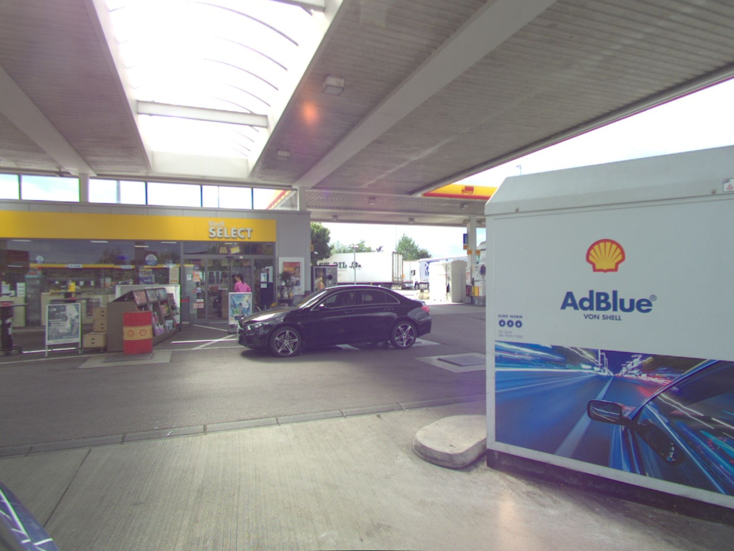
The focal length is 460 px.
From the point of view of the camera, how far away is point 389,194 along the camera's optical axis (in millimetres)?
19052

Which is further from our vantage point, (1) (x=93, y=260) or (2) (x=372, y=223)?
(2) (x=372, y=223)

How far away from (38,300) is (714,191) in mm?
17318

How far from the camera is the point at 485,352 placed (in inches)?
380

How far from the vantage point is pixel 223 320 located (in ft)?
52.8

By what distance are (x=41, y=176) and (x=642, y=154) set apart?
1705cm

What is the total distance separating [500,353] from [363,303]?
10.1 feet

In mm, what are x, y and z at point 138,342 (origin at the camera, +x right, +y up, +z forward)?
(-4881, -1392, 9838)

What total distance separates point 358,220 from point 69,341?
19517 millimetres

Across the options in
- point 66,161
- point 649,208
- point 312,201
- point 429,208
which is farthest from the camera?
point 429,208

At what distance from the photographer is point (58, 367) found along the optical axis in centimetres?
871

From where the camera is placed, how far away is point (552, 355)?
913 centimetres

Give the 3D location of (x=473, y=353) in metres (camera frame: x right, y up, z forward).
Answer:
(2.25, -1.60, 9.67)

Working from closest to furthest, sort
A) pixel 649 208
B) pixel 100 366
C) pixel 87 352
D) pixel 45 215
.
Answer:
pixel 649 208 < pixel 100 366 < pixel 87 352 < pixel 45 215

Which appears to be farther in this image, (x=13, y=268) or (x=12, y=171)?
(x=13, y=268)

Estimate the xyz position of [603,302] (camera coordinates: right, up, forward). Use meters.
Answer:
(1.63, -0.18, 3.15)

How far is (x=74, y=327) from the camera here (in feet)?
33.6

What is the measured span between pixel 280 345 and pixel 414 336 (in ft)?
10.2

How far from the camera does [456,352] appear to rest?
9.86m

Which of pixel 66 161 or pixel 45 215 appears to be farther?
pixel 45 215

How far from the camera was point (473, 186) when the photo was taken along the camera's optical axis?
20.4m

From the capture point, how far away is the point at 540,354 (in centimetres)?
937

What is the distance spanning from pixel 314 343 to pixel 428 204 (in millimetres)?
13942
